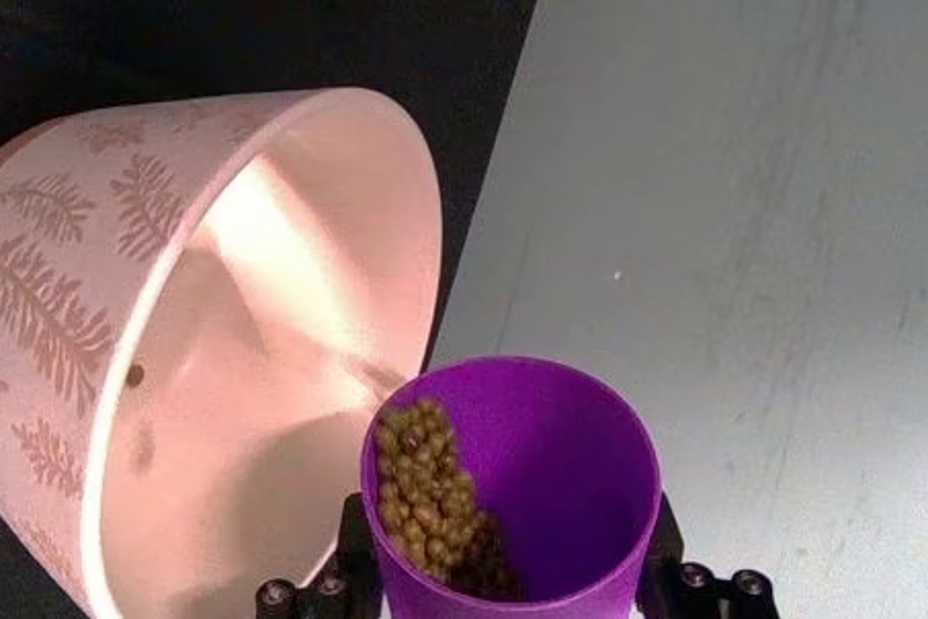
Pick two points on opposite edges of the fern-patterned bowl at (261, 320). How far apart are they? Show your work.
True size ≈ 12.1 cm
Edge pixels: (1, 515), (404, 113)
Apparent size = sqrt((404 - 1)^2 + (515 - 113)^2) = 569 px
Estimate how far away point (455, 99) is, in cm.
40.8
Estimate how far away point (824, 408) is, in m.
0.664
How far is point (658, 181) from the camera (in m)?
0.734
